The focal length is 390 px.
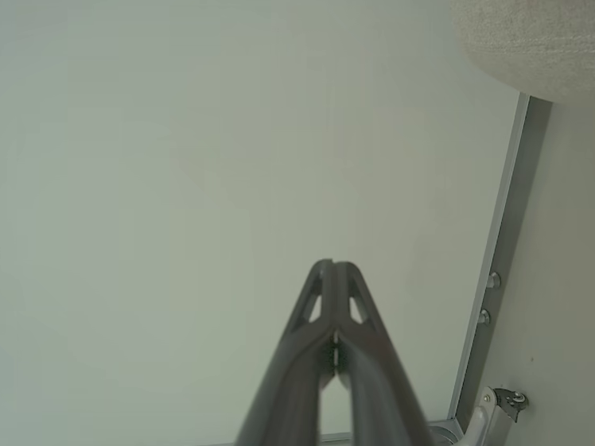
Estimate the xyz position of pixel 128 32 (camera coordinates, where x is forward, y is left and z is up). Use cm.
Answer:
(58.2, 24.4, 27.6)

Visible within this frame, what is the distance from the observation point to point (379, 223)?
0.726m

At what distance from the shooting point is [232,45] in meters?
0.598

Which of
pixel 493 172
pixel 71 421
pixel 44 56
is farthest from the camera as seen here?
pixel 71 421

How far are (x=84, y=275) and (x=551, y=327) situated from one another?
0.865 meters

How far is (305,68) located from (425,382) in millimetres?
742

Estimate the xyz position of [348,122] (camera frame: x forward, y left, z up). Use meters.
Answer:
(0.650, -0.086, 0.167)

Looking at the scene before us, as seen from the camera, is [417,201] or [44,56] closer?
[44,56]

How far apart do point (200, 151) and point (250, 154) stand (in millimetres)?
83

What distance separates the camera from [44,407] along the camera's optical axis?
847 millimetres

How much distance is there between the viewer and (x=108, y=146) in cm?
64.2

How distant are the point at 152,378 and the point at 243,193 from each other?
466 mm

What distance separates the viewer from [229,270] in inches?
29.27

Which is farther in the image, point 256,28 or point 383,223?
point 383,223

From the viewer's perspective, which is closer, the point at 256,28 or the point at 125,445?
the point at 256,28

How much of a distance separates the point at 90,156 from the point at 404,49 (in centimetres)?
53.0

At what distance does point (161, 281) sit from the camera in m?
0.743

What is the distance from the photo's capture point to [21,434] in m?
0.875

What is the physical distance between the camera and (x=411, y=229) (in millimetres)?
734

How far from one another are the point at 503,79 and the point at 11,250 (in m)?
0.796

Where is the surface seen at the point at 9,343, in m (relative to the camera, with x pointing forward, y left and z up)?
(0.777, 0.570, -0.240)

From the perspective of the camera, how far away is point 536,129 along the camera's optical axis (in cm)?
71.6

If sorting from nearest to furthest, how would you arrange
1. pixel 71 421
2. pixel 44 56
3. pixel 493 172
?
pixel 44 56 < pixel 493 172 < pixel 71 421
